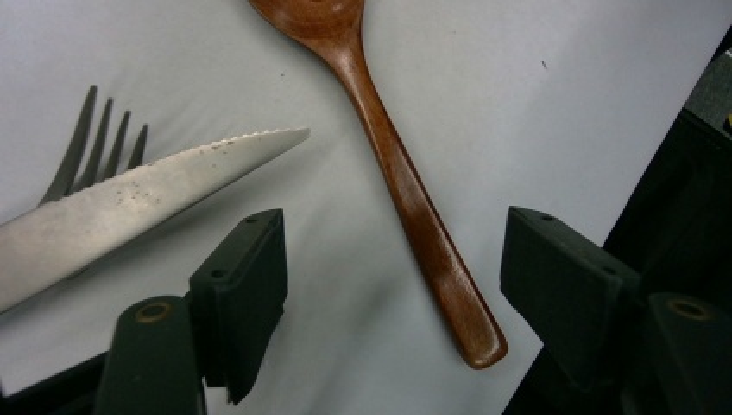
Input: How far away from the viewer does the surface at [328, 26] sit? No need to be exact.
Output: I'd say 12 centimeters.
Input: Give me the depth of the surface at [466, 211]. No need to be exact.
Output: Estimated at 13 centimeters.
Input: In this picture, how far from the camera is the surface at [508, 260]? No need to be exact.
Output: 10 centimeters or so.
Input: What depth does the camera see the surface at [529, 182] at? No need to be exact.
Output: Roughly 14 centimeters.
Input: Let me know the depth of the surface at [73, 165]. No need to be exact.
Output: Approximately 12 centimeters.
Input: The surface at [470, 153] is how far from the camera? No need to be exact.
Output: That's 14 centimeters.
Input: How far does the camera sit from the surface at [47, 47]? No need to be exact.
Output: 12 centimeters from the camera.
